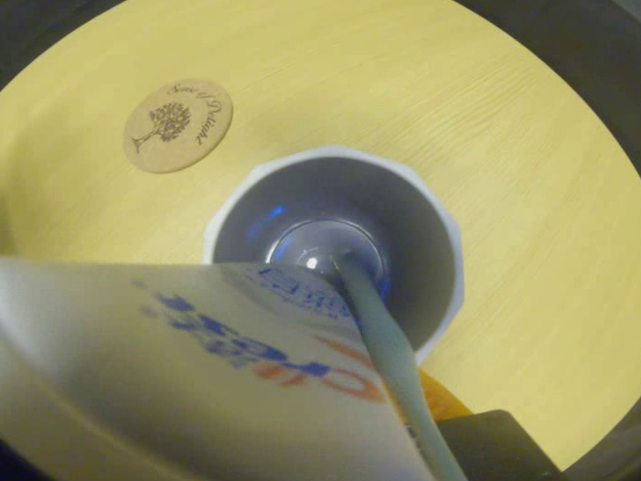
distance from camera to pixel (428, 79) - 0.205 m
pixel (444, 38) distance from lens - 0.217 m
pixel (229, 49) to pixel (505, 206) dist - 0.269 m
